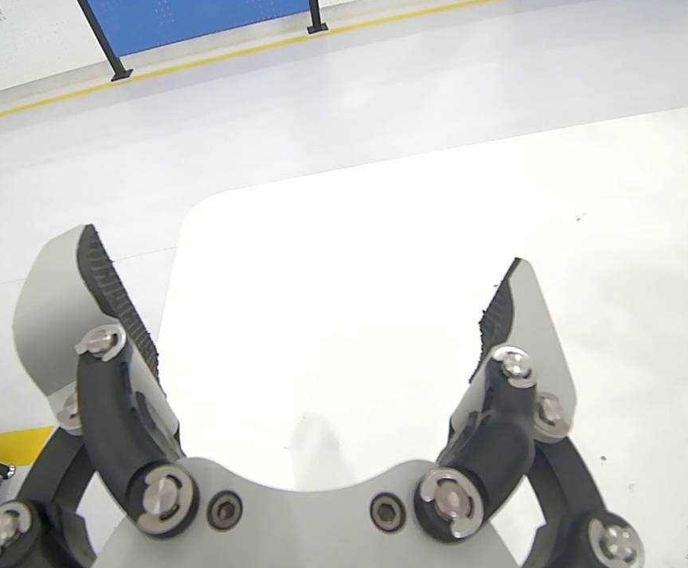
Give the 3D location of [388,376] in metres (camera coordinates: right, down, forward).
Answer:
(0.031, 0.066, 0.287)

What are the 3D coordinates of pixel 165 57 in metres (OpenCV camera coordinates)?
(-1.265, -1.609, 2.440)

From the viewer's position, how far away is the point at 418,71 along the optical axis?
197.3 cm

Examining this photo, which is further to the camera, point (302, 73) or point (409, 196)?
point (302, 73)

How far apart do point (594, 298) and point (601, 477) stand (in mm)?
129

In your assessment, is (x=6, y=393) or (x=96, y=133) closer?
(x=6, y=393)

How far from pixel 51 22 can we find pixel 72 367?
315.8 cm

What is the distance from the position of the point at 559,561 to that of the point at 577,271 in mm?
298

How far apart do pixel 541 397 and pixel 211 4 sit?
3.00 meters

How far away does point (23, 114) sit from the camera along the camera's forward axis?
2.22 m

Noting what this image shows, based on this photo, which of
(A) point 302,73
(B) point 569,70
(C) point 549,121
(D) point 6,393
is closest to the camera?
(D) point 6,393

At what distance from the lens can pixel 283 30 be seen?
248.1 centimetres

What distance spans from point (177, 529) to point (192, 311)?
0.30 meters

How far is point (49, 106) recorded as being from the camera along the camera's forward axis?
225.7cm

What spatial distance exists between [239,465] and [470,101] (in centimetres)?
190.5

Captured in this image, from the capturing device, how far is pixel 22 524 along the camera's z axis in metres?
0.07

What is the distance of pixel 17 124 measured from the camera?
215.2 centimetres

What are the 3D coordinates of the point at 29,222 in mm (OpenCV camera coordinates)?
(-1439, -272, 1566)

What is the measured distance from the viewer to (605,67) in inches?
71.78

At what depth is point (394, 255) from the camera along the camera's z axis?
0.35 meters

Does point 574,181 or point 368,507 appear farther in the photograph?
point 574,181

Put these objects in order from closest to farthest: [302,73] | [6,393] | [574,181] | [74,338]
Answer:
[74,338] < [574,181] < [6,393] < [302,73]

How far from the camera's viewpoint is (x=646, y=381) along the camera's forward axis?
10.61 inches
